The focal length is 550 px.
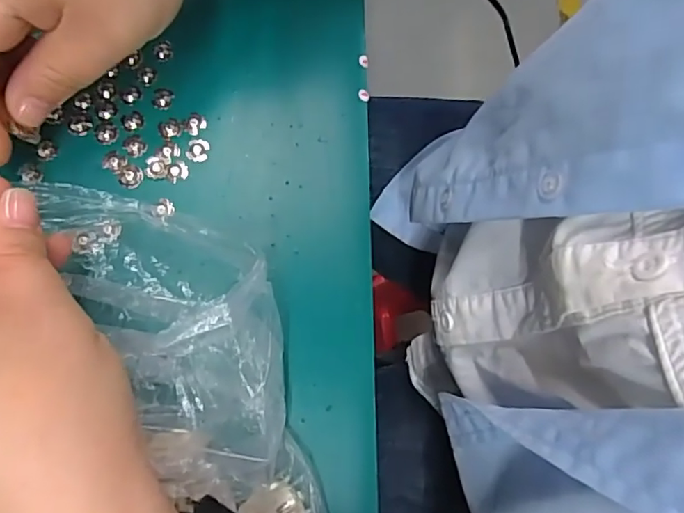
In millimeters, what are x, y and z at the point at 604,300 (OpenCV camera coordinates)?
(87, 14, 192)

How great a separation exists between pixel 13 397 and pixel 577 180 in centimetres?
19.4

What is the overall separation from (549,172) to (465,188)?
2.68 inches

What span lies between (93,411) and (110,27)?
0.128 metres

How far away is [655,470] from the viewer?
166mm

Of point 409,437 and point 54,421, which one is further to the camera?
point 409,437

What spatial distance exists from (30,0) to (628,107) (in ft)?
0.658

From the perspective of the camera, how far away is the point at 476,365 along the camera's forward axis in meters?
0.308

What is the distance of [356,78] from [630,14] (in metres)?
0.113

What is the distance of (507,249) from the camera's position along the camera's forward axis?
27.7 centimetres

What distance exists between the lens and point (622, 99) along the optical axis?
0.190m

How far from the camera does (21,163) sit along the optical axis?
225 mm

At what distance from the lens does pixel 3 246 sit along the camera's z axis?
0.165 m

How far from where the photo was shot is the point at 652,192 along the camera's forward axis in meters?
0.184

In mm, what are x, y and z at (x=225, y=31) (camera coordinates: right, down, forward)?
(-54, -104, 244)

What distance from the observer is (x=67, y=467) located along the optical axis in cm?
12.8

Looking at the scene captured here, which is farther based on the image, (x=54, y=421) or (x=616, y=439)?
(x=616, y=439)

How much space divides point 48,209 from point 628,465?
219mm

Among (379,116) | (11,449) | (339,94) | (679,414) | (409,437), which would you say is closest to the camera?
(11,449)

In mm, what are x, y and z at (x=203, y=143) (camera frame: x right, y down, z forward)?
(-62, -51, 238)

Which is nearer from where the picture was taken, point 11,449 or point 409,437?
point 11,449

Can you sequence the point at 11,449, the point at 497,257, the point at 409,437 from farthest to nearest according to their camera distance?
the point at 409,437 → the point at 497,257 → the point at 11,449

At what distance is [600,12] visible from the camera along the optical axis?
7.95 inches
